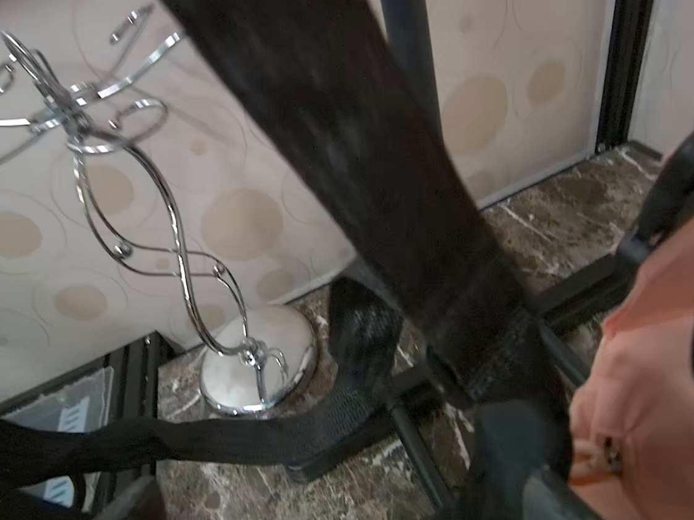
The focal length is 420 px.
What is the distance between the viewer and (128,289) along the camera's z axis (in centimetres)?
53.8

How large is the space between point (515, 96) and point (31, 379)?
759 millimetres

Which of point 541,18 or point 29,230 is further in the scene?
point 541,18

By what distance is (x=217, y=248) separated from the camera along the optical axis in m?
0.543

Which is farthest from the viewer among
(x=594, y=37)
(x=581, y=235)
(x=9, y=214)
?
(x=594, y=37)

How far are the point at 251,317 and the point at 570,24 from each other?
0.531m

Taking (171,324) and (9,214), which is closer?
(9,214)

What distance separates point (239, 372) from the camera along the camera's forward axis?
0.478 m

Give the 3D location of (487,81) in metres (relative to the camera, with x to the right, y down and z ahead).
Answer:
(0.180, -0.214, 0.533)

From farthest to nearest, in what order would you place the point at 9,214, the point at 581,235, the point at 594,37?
the point at 594,37 → the point at 581,235 → the point at 9,214

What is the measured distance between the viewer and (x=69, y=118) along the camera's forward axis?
0.934ft

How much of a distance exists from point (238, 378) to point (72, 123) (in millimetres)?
292

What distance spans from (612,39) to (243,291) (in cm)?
59.0

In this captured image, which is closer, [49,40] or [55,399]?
[49,40]

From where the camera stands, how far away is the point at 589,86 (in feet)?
1.940

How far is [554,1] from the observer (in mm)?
501

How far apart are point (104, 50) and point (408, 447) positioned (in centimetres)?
43.5

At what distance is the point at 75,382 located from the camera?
565 millimetres

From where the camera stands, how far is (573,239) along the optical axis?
0.501 m

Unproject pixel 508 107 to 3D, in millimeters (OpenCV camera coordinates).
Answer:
(221, -195, 567)

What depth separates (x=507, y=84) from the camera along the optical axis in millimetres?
544

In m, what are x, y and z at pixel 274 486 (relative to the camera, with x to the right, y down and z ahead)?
(-0.070, 0.205, 0.402)

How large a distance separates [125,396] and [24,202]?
24.4 cm
